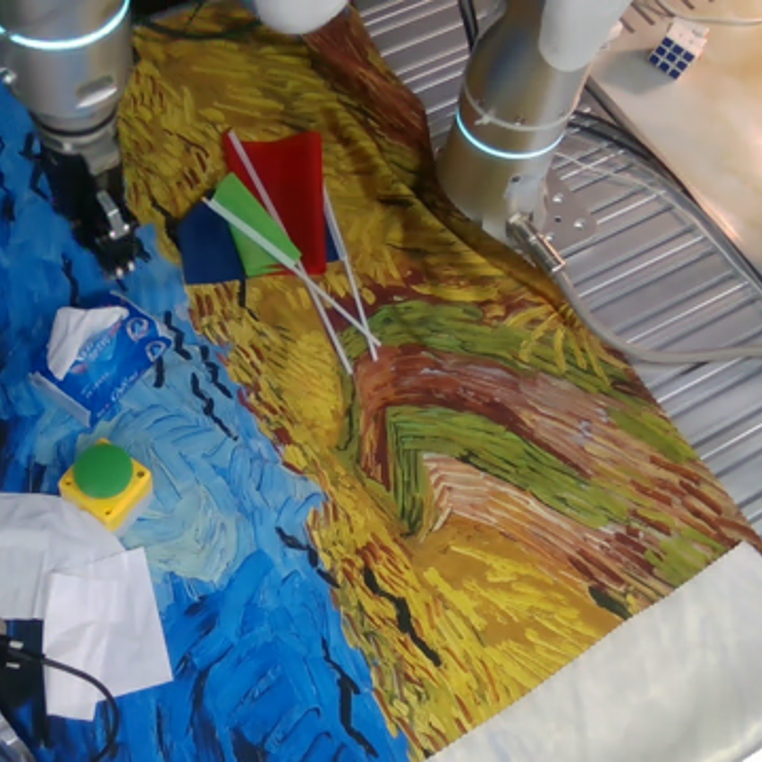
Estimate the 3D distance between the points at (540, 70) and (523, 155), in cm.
12.4
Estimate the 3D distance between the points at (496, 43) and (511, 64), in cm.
2.8
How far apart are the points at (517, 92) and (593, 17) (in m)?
0.112
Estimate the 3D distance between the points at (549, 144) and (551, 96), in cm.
8.5
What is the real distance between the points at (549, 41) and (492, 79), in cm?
9.1
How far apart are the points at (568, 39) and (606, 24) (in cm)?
4.5
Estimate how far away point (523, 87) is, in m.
0.996
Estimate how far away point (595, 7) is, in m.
0.898
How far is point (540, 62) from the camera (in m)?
0.962
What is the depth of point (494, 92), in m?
1.021
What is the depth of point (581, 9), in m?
0.889
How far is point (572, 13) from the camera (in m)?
0.891
